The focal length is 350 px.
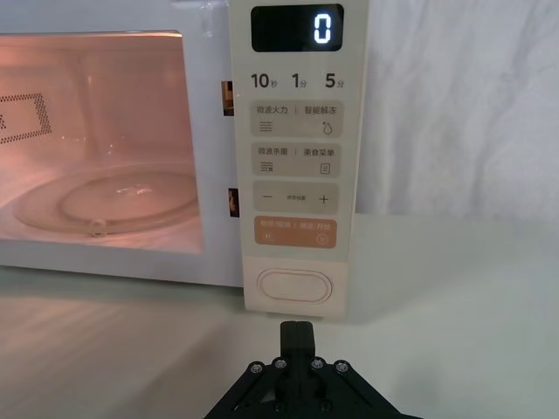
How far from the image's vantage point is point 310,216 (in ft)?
0.78

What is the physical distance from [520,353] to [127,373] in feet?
0.95

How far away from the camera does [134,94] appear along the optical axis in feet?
1.76

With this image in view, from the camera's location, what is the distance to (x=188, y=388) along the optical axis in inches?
9.05

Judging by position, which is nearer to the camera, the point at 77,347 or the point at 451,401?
the point at 451,401

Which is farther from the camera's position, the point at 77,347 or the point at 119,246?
the point at 119,246

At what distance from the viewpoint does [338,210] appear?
0.23 m

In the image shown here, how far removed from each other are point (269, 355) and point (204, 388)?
0.05 meters

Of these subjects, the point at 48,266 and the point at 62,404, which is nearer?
the point at 62,404

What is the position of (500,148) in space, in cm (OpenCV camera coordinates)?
(32.7, -9.2, 50.2)

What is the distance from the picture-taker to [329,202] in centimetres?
23.3

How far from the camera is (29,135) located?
0.46 meters

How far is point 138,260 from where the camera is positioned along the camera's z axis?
31.2cm

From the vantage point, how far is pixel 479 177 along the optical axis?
52.2 cm

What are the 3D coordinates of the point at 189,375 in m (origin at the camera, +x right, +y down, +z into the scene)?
(-0.062, 0.115, 0.239)

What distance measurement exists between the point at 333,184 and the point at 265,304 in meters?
0.11

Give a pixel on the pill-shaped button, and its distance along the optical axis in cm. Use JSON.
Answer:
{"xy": [296, 286], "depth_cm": 26.5}

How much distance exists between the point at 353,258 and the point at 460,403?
7.08 inches
